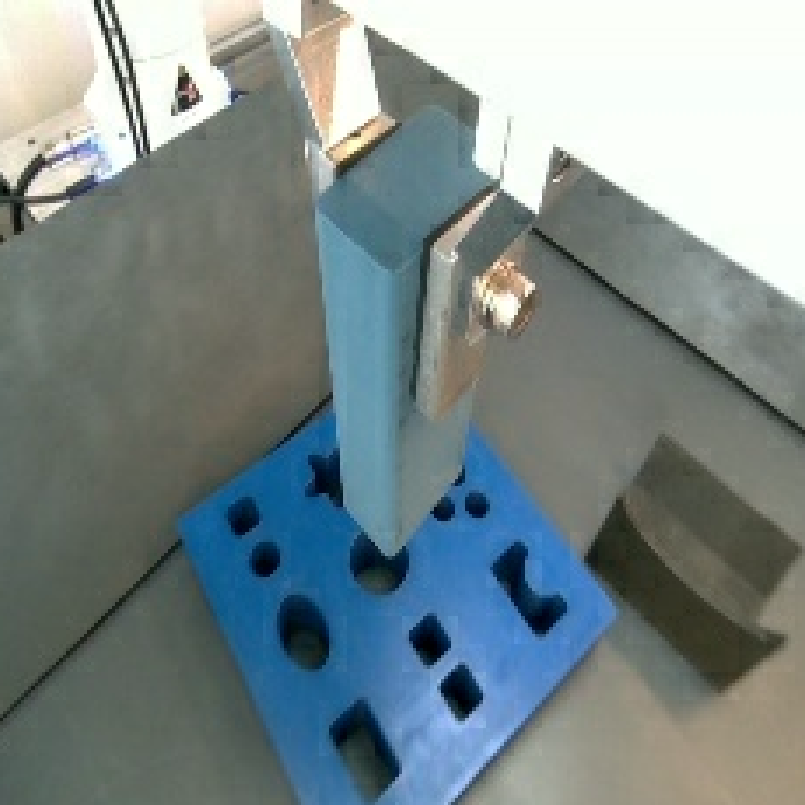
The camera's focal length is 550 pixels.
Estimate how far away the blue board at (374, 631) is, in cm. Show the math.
Physical span ≈ 22.7 cm
Opposite edges: (263, 714), (538, 509)
Span in pixels = sqrt((538 - 263)^2 + (714 - 509)^2) = 343 px
Distance = focal length * physical span / span in pixels = 550 * 22.7 / 343 = 36.4 cm
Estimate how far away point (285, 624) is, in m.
0.399
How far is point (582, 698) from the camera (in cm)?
40.3
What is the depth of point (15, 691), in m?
0.393
